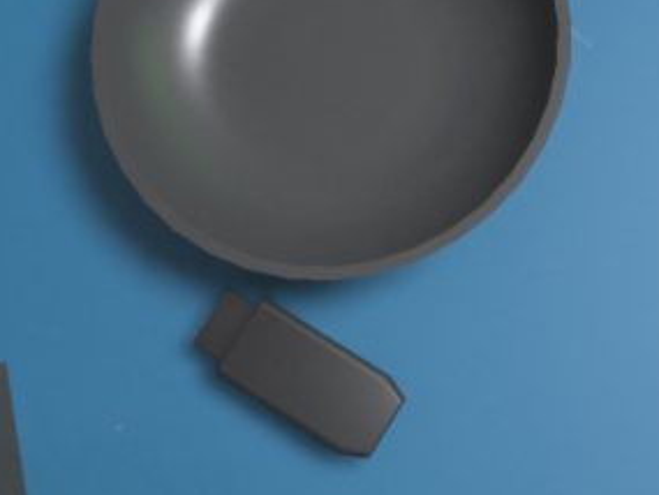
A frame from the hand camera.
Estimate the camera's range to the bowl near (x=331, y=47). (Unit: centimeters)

29.6

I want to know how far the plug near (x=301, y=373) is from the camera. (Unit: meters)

0.278

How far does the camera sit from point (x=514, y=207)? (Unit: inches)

11.3

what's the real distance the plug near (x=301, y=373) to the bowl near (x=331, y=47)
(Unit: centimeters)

8.1

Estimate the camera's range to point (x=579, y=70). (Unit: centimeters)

29.1

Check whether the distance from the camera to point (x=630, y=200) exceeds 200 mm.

Yes

